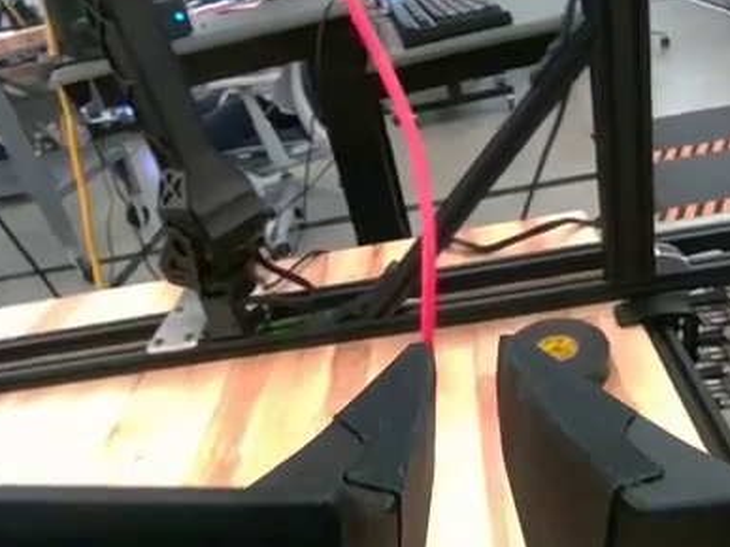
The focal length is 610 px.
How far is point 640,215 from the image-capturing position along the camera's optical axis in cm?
47.1

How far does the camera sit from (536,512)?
0.082 metres

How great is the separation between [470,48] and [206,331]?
524 millimetres

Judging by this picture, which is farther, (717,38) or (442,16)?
(717,38)

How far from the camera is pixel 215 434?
49.9 cm

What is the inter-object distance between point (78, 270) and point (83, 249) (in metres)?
0.090

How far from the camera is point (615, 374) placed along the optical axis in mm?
441

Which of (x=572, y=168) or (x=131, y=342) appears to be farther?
(x=572, y=168)

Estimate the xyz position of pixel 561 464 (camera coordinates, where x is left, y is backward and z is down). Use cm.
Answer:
(-2.4, -7.3, 2.3)

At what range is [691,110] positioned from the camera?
2685 millimetres

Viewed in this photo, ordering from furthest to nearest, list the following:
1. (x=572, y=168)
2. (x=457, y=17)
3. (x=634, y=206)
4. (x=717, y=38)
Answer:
(x=717, y=38), (x=572, y=168), (x=457, y=17), (x=634, y=206)

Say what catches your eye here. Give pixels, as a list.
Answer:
- cord (417, 165)

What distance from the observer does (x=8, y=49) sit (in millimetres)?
2344

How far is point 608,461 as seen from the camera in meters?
0.062

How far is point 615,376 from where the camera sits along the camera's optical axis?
439mm

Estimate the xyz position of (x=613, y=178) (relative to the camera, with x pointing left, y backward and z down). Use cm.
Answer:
(-19.5, -46.2, -7.4)

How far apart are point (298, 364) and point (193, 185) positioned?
0.584 ft

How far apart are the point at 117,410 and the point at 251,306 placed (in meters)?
0.146
